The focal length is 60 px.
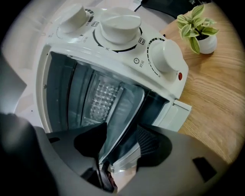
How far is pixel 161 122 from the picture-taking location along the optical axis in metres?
0.089

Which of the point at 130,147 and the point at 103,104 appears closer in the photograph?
the point at 130,147

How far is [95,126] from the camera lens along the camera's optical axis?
68 millimetres

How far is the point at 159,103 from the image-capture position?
9.7 centimetres

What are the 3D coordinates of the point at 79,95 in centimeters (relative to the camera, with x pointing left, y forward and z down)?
(19.8, 22.8, -0.1)

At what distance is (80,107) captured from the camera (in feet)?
0.811

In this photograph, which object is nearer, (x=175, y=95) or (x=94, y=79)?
(x=175, y=95)

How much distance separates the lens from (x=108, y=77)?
0.920 feet

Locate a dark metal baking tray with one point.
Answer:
(122,111)

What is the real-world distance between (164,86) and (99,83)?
285 millimetres

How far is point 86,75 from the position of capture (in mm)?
213

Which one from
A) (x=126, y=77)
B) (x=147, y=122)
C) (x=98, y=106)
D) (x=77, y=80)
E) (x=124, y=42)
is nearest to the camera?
(x=124, y=42)

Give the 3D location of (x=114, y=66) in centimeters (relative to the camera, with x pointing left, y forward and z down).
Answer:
(0.8, 5.5, -2.9)

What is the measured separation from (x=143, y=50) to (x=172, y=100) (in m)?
0.092

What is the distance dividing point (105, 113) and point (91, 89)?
16.6 centimetres

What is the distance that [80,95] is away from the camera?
0.231 metres

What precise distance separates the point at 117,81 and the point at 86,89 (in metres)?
0.156

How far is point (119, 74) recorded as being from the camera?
67 millimetres
